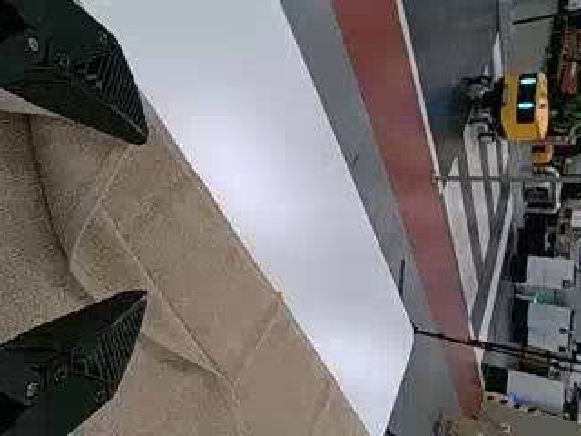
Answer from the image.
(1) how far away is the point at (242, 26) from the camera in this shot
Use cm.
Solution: ~37.6 cm
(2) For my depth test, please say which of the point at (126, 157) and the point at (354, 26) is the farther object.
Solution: the point at (354, 26)
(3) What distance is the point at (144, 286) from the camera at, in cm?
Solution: ~29.8 cm
